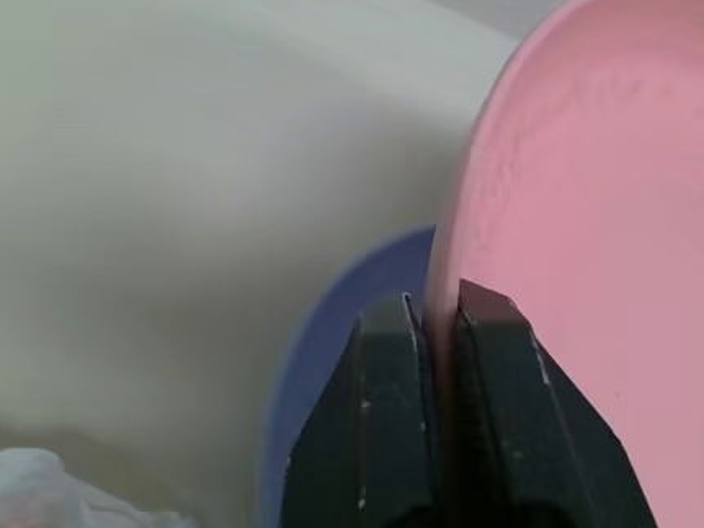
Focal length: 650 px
What depth does the camera see the spot at pixel (634, 98) at? -> 16.3 centimetres
Could you estimate how far the spot at pixel (330, 391) is from the camera? -> 7.0 centimetres
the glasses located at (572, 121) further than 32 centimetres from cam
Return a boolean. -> This photo doesn't show any glasses.
closest to cam between the pink plate located at (677, 259) and the spot at pixel (526, 51)? -> the spot at pixel (526, 51)
